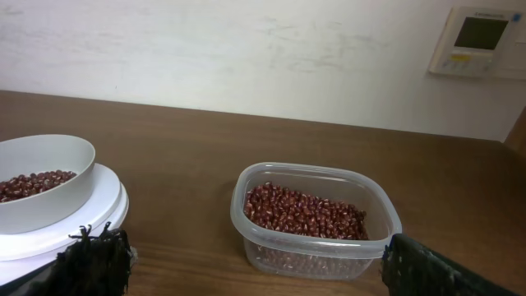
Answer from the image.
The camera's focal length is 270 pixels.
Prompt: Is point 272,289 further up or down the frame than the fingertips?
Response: Down.

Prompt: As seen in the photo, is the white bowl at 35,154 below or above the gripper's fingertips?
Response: Above.

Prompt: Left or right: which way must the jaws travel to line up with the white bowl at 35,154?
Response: Left.

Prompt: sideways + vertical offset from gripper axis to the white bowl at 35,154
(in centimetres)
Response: 25.8 centimetres to the left, 6.2 centimetres down.

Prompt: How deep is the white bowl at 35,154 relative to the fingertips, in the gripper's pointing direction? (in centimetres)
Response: ~19.7 centimetres.

